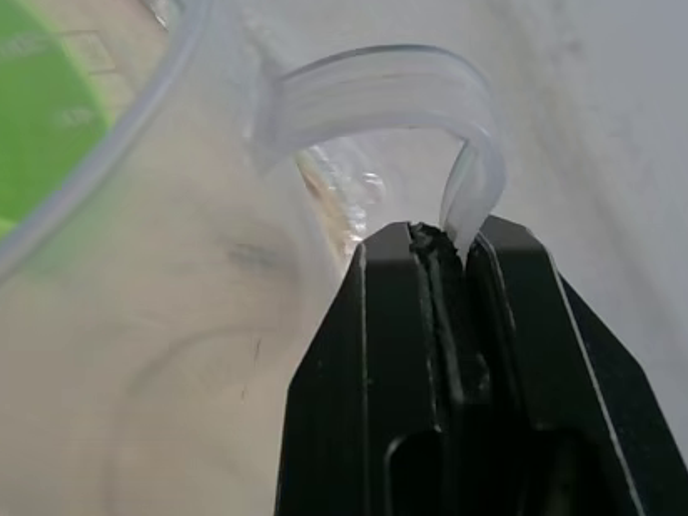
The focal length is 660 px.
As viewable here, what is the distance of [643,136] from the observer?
61.1 centimetres

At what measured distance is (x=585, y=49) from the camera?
59.8cm

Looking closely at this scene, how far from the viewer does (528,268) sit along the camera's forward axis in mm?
70

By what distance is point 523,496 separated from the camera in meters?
0.060

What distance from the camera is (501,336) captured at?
6.3 centimetres

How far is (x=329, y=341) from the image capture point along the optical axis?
6.7 cm

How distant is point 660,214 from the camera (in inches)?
25.06

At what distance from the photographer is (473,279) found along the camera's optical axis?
2.81 inches

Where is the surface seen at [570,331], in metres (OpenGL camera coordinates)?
(0.022, -0.007, -0.063)

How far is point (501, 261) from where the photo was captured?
70 millimetres
